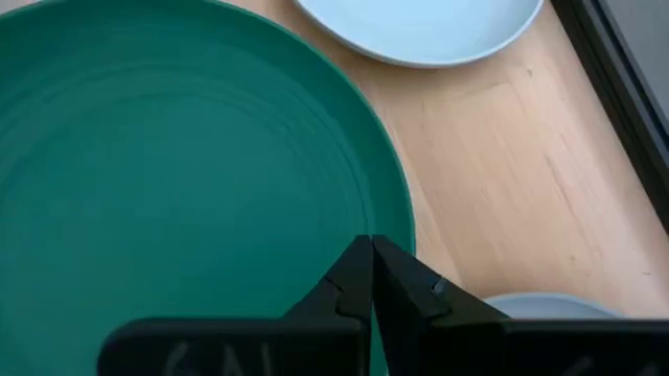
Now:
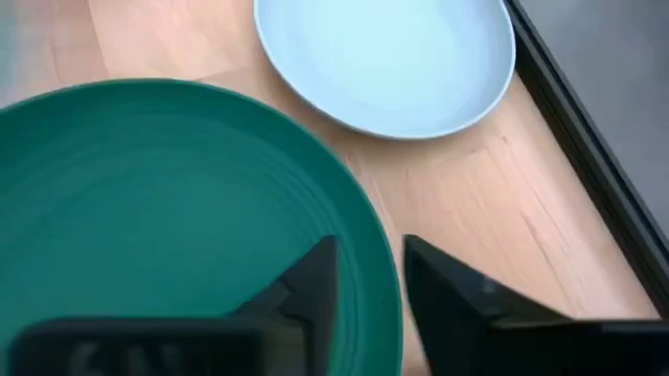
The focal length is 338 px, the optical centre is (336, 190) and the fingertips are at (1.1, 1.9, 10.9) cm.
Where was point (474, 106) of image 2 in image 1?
[498, 31]
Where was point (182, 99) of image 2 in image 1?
[183, 15]
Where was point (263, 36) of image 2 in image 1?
out of view
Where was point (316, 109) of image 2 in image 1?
[324, 28]
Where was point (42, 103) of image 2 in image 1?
[28, 17]
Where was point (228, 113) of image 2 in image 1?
[234, 31]
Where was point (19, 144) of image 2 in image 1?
[8, 63]
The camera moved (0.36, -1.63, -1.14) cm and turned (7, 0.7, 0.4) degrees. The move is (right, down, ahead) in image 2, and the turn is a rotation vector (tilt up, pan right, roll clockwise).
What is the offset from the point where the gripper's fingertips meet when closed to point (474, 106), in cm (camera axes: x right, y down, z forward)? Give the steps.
Same point in image 1: (498, 31)
Lens distortion: small
Corrected for the turn = (498, 31) rotated by (-7, -0.7, -0.4) degrees = (484, 79)
Parallax in y = 79 - 106 = -27 px
Pixels from centre = 79 - 190 = -111 px
Depth = (focal length * move down - pixels from centre * move ahead) / parallax = (338 * (-1.63) - (-111) * (-1.14)) / (-27) = (-550.94 - 126.54) / (-27) = -677.48 / (-27) = 25.1 cm
Right of the camera = (x - centre x) * depth / focal length = (474 - 336) * 25.1 / 338 = 10.2 cm
Down from the camera = (y - centre y) * depth / focal length = (106 - 190) * 25.1 / 338 = -6.2 cm
From the fingertips = (right, down, depth) - fingertips = (10.2, -6.2, 25.1) - (1.1, 1.9, 10.9) = (9.1, -8.1, 14.2) cm
Between the fingers? no
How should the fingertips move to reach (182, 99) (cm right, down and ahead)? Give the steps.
Same point in image 1: (183, 15)
Lens distortion: small
Corrected for the turn = (183, 15) rotated by (-7, -0.7, -0.4) degrees = (185, 65)
Parallax in y = 65 - 99 = -34 px
Pixels from centre = 65 - 190 = -125 px
Depth = (focal length * move down - pixels from centre * move ahead) / parallax = (338 * (-1.63) - (-125) * (-1.14)) / (-34) = (-550.94 - 142.5) / (-34) = -693.44 / (-34) = 20.4 cm
Right of the camera = (x - centre x) * depth / focal length = (182 - 336) * 20.4 / 338 = -9.3 cm
Down from the camera = (y - centre y) * depth / focal length = (99 - 190) * 20.4 / 338 = -5.5 cm
From the fingertips = (right, down, depth) - fingertips = (-9.3, -5.5, 20.4) - (1.1, 1.9, 10.9) = (-10.4, -7.4, 9.5) cm
Between the fingers? no
